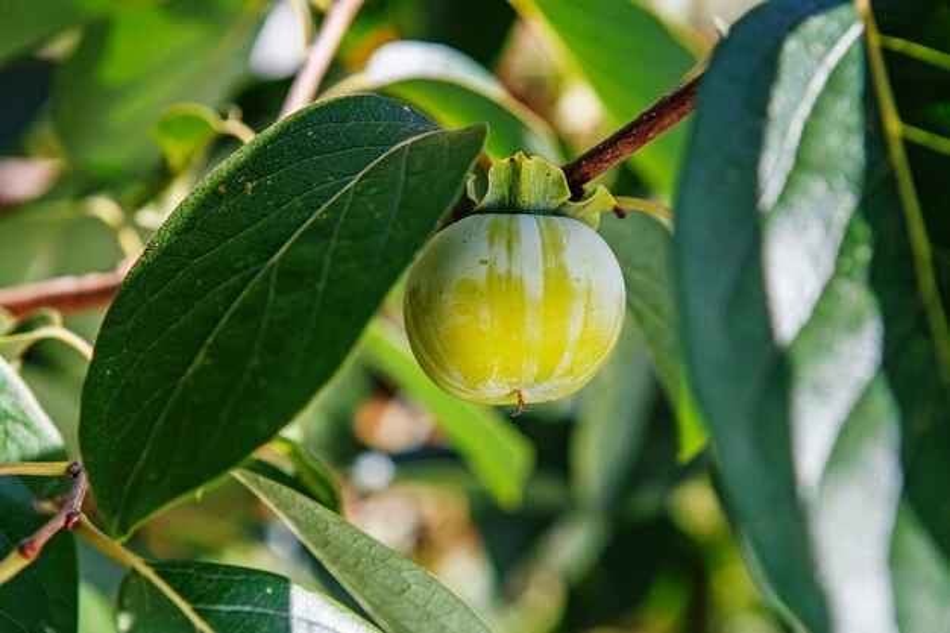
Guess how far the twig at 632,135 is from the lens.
roughly 33.4 centimetres
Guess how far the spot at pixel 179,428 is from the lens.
roughly 29.8 centimetres
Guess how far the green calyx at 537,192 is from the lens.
roughly 34.0 centimetres
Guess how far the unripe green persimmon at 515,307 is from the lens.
roughly 32.5 centimetres
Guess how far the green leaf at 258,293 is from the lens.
roughly 30.2 centimetres
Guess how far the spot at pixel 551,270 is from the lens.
roughly 32.6 centimetres
